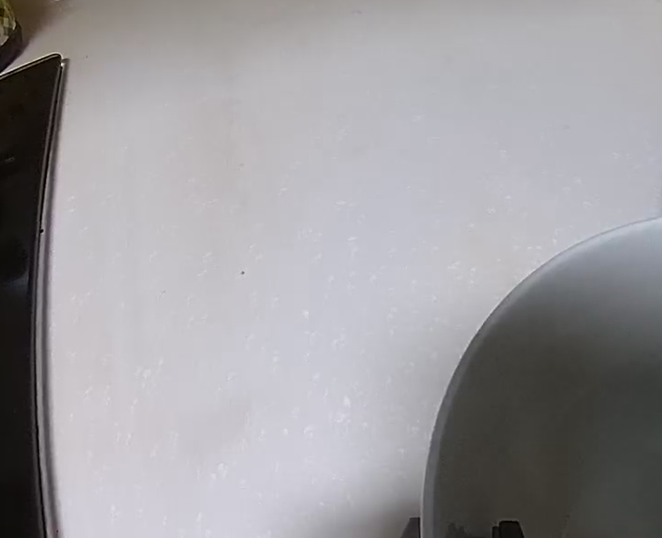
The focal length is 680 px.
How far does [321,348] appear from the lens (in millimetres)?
234

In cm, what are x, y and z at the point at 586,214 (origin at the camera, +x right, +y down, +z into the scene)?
(10.1, -2.4, 25.8)

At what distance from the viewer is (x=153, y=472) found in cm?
21.3

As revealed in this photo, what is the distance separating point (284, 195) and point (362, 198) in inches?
1.28

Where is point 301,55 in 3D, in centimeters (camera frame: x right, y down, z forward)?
(-1.9, -11.1, 34.3)

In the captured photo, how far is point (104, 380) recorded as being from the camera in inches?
9.38

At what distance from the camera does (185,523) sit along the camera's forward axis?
0.20m

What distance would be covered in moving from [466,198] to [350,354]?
84 mm

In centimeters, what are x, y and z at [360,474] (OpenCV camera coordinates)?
(0.8, 6.4, 20.4)

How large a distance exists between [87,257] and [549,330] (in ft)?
0.65

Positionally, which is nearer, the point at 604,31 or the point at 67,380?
the point at 67,380

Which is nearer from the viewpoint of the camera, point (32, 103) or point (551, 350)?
point (551, 350)

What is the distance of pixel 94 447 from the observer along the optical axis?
0.22 meters

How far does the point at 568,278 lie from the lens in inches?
5.97

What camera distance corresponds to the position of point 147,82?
34.7 cm

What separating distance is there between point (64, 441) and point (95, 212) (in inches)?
4.27

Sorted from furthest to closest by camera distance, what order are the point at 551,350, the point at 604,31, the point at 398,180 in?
the point at 604,31 → the point at 398,180 → the point at 551,350

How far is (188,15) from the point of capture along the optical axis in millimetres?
385

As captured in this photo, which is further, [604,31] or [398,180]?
[604,31]

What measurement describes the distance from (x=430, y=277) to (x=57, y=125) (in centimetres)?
22.1

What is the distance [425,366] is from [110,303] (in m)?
0.13

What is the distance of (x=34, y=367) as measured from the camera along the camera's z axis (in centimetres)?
24.4

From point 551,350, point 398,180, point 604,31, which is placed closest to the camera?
point 551,350
